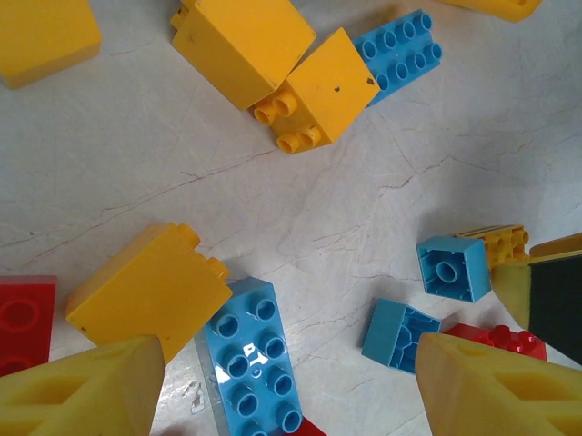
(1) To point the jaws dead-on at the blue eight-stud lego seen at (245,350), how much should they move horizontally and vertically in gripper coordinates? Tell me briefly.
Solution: You'd move 2 cm left and 3 cm down.
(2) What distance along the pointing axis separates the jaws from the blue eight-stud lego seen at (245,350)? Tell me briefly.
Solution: It's 3 cm.
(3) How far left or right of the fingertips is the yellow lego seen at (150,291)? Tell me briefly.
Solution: My estimate is 4 cm left.
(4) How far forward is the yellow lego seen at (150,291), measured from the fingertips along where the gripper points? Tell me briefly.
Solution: It's 2 cm.
